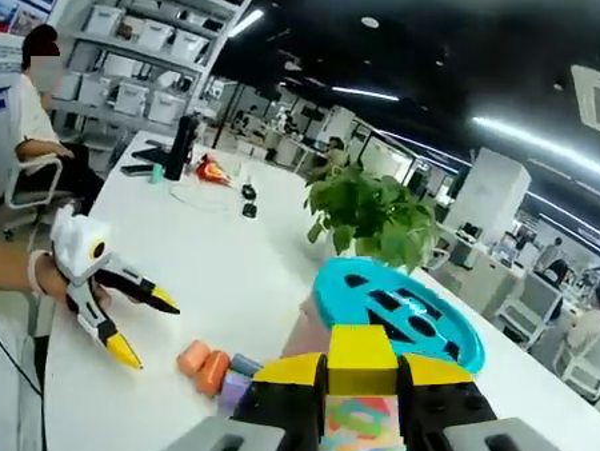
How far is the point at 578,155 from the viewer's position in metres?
2.147

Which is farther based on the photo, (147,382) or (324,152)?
(324,152)

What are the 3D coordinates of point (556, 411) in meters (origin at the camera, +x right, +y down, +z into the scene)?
(0.636, 0.501, 0.367)

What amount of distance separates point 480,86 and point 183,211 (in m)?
3.579

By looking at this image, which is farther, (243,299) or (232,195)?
(232,195)

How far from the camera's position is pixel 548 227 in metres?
3.956

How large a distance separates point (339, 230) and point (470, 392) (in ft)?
1.866

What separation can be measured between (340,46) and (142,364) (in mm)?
4658

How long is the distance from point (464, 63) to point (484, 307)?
2.907m

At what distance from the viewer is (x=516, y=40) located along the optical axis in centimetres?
148.2

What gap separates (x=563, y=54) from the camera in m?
1.153

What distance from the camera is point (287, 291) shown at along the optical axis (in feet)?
1.936

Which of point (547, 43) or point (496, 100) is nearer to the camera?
point (547, 43)

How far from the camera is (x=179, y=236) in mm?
616

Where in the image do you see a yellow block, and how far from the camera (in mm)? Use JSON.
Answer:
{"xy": [363, 360], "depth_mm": 108}

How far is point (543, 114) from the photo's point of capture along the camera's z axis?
7.030 ft

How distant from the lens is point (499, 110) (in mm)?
2834

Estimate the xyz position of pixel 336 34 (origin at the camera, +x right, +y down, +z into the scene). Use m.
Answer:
(0.400, -2.805, 3.393)
